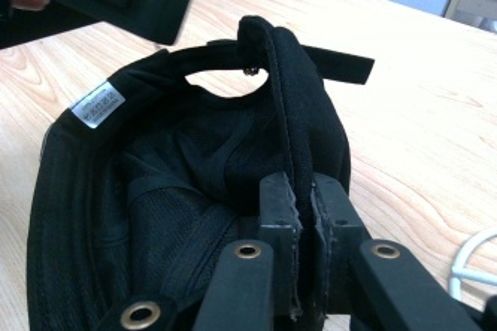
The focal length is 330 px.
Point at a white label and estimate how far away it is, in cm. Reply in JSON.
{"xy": [96, 105], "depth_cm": 19.9}
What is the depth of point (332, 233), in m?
0.07
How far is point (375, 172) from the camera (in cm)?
24.1
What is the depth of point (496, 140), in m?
0.27
